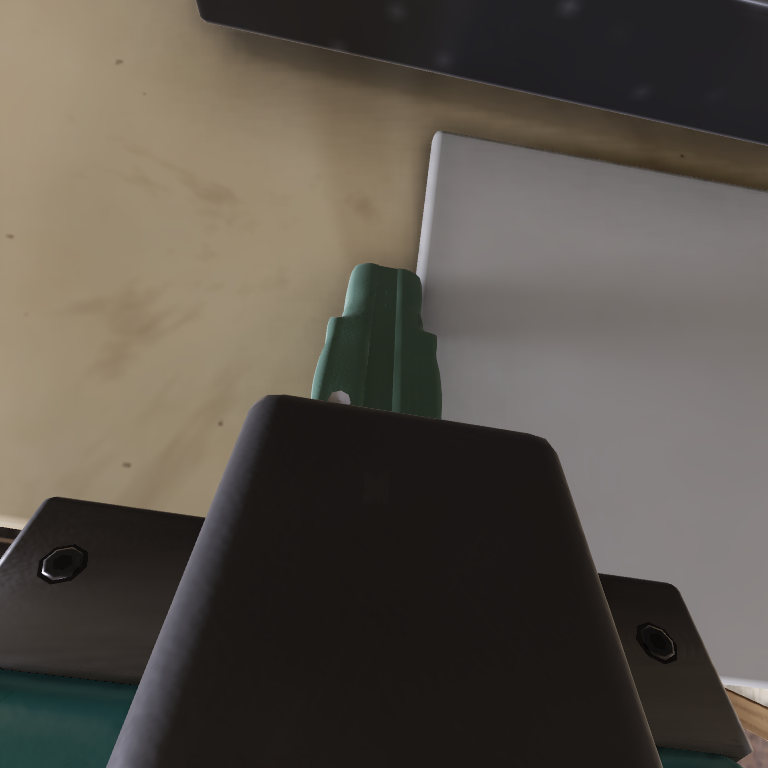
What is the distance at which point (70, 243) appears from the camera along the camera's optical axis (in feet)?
0.549

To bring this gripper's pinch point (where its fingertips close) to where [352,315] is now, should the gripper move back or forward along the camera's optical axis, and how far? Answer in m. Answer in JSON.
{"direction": "back", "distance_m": 0.035}

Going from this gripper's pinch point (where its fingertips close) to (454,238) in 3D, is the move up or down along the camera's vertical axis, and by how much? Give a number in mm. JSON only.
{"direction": "up", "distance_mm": 19}

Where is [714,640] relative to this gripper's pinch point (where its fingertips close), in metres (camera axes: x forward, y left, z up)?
(-0.014, -0.097, -0.105)

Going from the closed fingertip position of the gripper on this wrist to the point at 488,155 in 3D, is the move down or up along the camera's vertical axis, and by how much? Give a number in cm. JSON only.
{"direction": "up", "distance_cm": 5.0}

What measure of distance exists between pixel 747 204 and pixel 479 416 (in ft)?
0.430

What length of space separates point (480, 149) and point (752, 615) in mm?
172

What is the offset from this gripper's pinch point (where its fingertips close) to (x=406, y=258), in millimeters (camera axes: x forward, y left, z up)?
(13, -8, 13)

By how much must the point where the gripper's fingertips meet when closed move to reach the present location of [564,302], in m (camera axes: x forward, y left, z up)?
(0.006, -0.060, -0.003)

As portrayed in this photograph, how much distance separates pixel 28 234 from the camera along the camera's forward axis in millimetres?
167

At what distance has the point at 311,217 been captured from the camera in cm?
17.8

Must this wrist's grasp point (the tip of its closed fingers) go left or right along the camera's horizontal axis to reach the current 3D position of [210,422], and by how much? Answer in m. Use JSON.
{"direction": "left", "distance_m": 0.053}

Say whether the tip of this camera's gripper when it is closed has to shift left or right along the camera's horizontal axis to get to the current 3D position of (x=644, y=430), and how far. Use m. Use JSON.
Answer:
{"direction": "right", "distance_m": 0.083}

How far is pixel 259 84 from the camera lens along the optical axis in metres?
0.188

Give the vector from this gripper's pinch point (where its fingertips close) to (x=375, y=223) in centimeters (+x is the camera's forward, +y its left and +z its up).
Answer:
(1.4, 0.3, 2.6)

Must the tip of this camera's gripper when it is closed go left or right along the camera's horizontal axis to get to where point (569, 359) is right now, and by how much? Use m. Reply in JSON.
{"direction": "right", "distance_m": 0.060}

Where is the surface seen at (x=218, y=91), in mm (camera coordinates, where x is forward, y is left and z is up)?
(186, 59, 105)

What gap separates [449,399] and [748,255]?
12.2cm

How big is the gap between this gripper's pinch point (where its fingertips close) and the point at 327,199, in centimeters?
4.2

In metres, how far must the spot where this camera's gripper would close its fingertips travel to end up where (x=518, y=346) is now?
0.047
